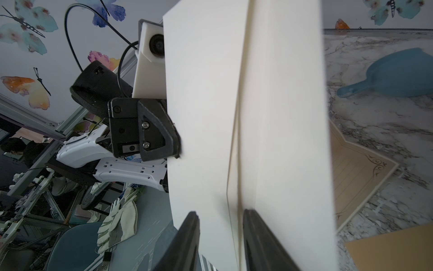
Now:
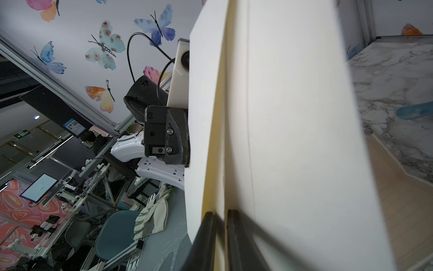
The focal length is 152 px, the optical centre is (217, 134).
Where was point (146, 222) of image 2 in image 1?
[112, 231]
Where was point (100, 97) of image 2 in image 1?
[26, 90]
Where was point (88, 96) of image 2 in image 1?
[7, 90]
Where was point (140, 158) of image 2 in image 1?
[98, 161]
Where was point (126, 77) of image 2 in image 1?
[65, 64]
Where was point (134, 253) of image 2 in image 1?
[101, 267]
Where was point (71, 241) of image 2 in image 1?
out of view
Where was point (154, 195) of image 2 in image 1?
[118, 200]
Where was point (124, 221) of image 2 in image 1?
[81, 237]
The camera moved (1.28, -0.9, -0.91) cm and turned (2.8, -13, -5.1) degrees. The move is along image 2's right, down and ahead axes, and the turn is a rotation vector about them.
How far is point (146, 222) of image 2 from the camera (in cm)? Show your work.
Match in image 1: (112, 231)
Lens distortion: small, but non-square pixels can throw off triangulation
Depth by eye ≈ 74.2 cm
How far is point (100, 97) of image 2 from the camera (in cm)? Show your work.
Match in image 1: (26, 90)
Lens distortion: small
Without the rotation = (26, 90) rotated by (-2.8, 13, 5.1) degrees = (101, 94)
Parallax in y = 94 − 97 = -3 px, too small to triangulate
Depth by eye ≈ 60.2 cm
